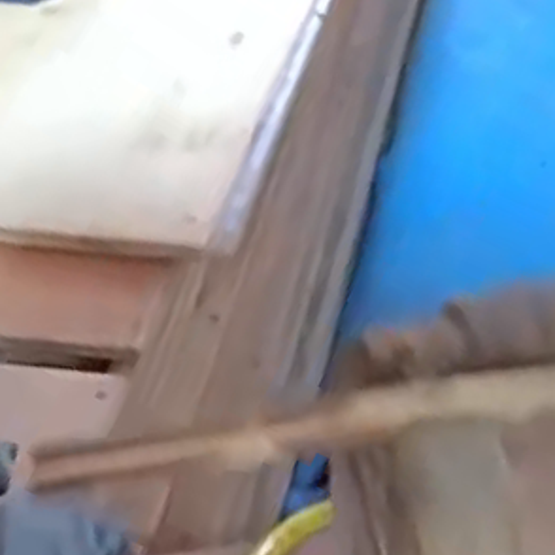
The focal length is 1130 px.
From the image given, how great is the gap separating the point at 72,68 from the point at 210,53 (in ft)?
0.349

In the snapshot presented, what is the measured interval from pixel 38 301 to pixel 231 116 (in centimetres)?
20.0

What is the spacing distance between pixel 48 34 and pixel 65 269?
0.284 metres

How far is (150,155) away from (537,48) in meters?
0.960

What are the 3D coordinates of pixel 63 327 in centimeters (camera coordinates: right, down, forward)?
(-12.7, 3.0, 69.7)

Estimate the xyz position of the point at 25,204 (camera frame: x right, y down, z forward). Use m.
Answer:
(-0.165, -0.049, 0.772)

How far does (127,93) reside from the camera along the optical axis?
0.854 meters

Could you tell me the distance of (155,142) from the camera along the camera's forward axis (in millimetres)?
787

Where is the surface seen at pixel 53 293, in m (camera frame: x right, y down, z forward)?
(-0.135, 0.009, 0.714)

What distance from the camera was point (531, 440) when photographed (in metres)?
0.154

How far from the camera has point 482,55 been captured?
1.637m

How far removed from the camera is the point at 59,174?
785 millimetres

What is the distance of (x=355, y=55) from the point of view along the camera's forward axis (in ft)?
3.608

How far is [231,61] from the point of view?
89.2 cm

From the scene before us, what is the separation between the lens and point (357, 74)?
110.2 centimetres

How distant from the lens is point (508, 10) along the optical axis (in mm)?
1585

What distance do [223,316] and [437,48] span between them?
1.007 meters
